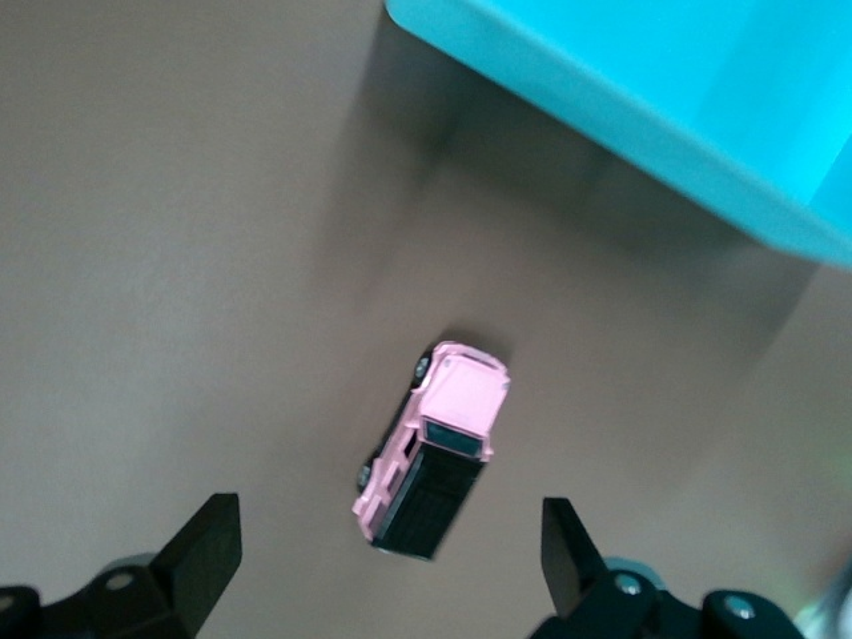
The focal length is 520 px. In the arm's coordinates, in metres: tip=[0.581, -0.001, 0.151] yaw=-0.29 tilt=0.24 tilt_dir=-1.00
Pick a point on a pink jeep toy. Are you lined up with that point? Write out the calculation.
Pink jeep toy: pixel (416, 479)
Where the gripper would land: (361, 351)
Error right in the image: about 0.024 m
Error up in the image: about -0.064 m
Image right, in the arm's axes = (cos(yaw), sin(yaw)) = (cos(-0.29), sin(-0.29)) = (0.958, -0.286)
Image up, in the arm's axes = (-sin(yaw), cos(yaw)) = (0.286, 0.958)
Move = error right * image right + error up * image up = 0.024 * (0.958, -0.286) + (-0.064) * (0.286, 0.958) = (0.005, -0.068) m
New position = tip + move = (0.581, -0.001) + (0.005, -0.068) = (0.586, -0.069) m
Length of the move = sqrt(0.005^2 + (-0.068)^2) = 0.068 m
Lined up (within 0.02 m)? 0.068 >= 0.02, so no
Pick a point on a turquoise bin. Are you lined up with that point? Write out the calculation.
Turquoise bin: pixel (723, 96)
Where the gripper would land: (361, 351)
Error right in the image: about 0.229 m
Error up in the image: about 0.149 m
Image right, in the arm's axes = (cos(yaw), sin(yaw)) = (cos(-0.29), sin(-0.29)) = (0.958, -0.286)
Image up, in the arm's axes = (-sin(yaw), cos(yaw)) = (0.286, 0.958)
Move = error right * image right + error up * image up = 0.229 * (0.958, -0.286) + 0.149 * (0.286, 0.958) = (0.262, 0.077) m
New position = tip + move = (0.581, -0.001) + (0.262, 0.077) = (0.843, 0.076) m
Length of the move = sqrt(0.262^2 + 0.077^2) = 0.273 m
Lined up (within 0.02 m)? 0.273 >= 0.02, so no
